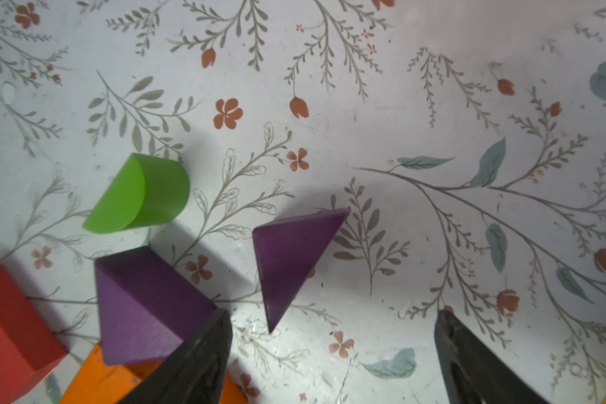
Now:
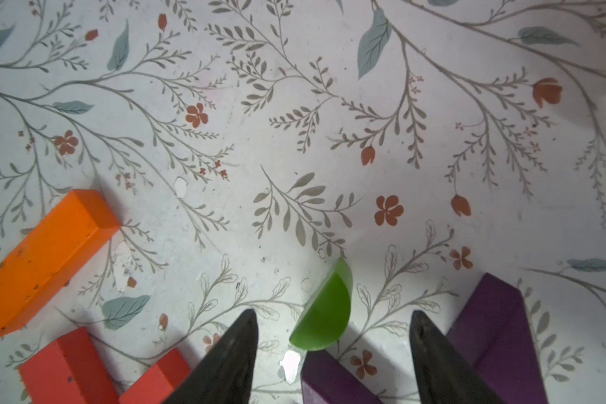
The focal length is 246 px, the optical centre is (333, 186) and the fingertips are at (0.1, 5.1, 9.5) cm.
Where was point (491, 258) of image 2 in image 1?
[326, 159]
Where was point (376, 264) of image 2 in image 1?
[214, 169]
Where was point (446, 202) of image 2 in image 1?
[285, 104]
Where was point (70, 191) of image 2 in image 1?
out of view
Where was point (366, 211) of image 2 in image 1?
[205, 115]
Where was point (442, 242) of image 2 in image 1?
[280, 145]
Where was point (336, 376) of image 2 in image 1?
[158, 275]
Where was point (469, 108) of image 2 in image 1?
[310, 10]
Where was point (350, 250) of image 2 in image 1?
[188, 155]
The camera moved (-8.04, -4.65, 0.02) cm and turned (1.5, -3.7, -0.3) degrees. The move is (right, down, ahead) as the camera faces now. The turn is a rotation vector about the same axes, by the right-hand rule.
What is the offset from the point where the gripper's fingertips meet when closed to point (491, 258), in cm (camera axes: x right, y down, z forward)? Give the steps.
Same point in image 1: (326, 159)
Lens distortion: small
Without the rotation = (326, 159) rotated by (-1.5, 3.7, 0.3) degrees = (342, 166)
Shift in x = 342 - 491 = -149 px
Pixels from centre = 342 - 333 = 9 px
Depth = (focal length * move right - pixels from centre * move ahead) / shift = (246 * (-8.04) - 9 * 0.02) / (-149) = (-1977.84 - 0.18) / (-149) = -1978.02 / (-149) = 13.3 cm
Right of the camera: about 8.5 cm
Down from the camera: about 3.6 cm
Offset = (right, down, depth) - fingertips = (8.5, 3.6, 13.3) - (0.1, 5.1, 9.5) = (8.4, -1.5, 3.8) cm
If I closed now, would that point be between the fingertips? no
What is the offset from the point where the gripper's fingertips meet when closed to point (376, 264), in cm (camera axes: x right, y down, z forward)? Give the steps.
Same point in image 1: (214, 169)
Lens distortion: small
Without the rotation = (214, 169) rotated by (-1.5, 3.7, 0.3) degrees = (233, 175)
Shift in x = 233 - 376 = -143 px
Pixels from centre = 233 - 333 = -100 px
Depth = (focal length * move right - pixels from centre * move ahead) / shift = (246 * (-8.04) - (-100) * 0.02) / (-143) = (-1977.84 - (-2)) / (-143) = -1975.84 / (-143) = 13.8 cm
Right of the camera: about 2.4 cm
Down from the camera: about 4.1 cm
Offset = (right, down, depth) - fingertips = (2.4, 4.1, 13.8) - (0.1, 5.1, 9.5) = (2.3, -1.0, 4.3) cm
If I closed now, would that point be between the fingertips? no
